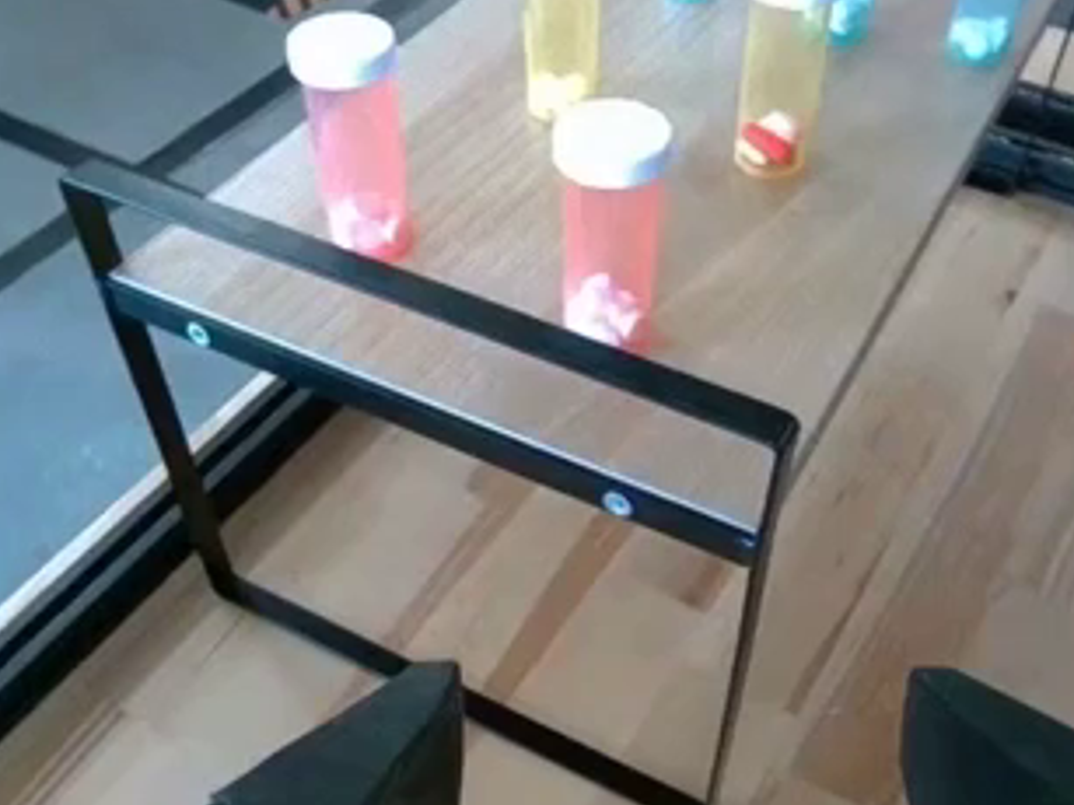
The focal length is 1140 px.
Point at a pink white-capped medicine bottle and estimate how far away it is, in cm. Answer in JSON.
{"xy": [613, 131], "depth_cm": 25.3}
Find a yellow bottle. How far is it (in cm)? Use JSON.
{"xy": [568, 57], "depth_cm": 35.9}
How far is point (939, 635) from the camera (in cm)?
41.7
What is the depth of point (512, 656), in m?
0.41
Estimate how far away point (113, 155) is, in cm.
202.1
